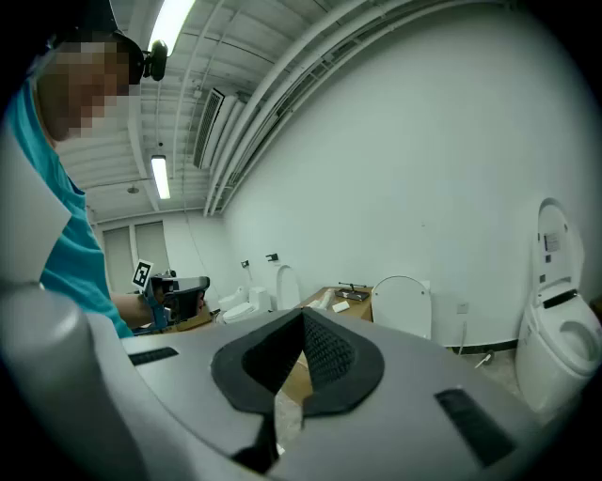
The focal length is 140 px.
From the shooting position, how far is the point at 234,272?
3623mm

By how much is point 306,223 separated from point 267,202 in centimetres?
79.7

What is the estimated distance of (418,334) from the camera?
60.6cm

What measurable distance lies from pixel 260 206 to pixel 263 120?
47.03 inches

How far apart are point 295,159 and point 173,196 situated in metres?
3.164

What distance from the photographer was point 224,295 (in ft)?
10.862

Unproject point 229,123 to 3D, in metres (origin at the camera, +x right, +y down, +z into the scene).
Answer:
(-0.839, -1.316, 1.246)

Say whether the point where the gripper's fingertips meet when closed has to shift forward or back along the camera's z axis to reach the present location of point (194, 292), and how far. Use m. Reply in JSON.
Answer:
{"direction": "forward", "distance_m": 0.161}

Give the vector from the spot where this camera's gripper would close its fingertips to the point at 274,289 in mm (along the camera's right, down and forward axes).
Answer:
(-476, 807, 2135)

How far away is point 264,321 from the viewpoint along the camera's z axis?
0.088m

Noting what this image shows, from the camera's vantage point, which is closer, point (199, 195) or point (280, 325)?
point (280, 325)

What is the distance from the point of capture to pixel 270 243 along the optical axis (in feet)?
6.795

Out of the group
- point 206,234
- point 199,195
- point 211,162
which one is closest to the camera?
point 211,162

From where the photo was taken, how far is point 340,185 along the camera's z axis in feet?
3.711

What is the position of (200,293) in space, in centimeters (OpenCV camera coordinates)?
(-24.3, 13.2, 27.9)

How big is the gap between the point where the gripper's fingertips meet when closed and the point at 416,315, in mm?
929

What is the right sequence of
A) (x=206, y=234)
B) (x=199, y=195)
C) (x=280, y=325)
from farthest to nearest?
(x=206, y=234), (x=199, y=195), (x=280, y=325)

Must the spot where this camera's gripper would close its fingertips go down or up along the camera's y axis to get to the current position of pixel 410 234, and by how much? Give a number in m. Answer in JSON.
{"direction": "up", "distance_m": 0.078}

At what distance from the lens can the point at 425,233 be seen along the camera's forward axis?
2.449ft

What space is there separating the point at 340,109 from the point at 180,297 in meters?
1.584

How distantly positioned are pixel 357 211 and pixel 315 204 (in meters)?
0.445

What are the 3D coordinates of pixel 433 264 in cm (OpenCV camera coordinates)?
(85.1, 17.3, 72.6)

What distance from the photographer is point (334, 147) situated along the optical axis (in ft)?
3.605

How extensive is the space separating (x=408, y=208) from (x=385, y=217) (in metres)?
0.176

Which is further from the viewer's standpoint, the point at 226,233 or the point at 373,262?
the point at 226,233

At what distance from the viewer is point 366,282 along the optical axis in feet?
3.614

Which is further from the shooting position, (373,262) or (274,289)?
(274,289)
